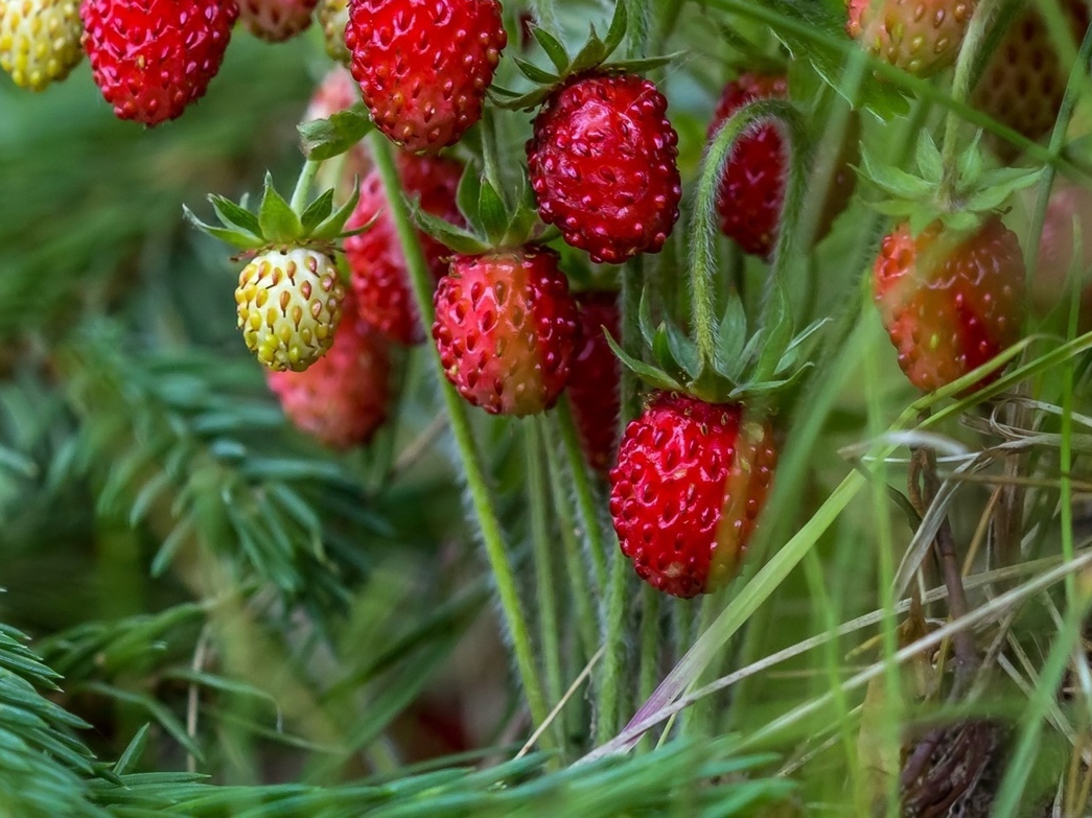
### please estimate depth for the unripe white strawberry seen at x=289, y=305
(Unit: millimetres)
around 169mm

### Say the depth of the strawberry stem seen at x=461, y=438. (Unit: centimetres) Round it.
around 18cm

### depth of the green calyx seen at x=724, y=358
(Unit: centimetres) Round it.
around 17cm

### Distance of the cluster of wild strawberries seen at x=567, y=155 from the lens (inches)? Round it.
around 6in

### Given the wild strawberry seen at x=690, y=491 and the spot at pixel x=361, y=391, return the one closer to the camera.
the wild strawberry seen at x=690, y=491

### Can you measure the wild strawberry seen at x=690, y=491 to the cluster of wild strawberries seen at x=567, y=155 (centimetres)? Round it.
around 3cm

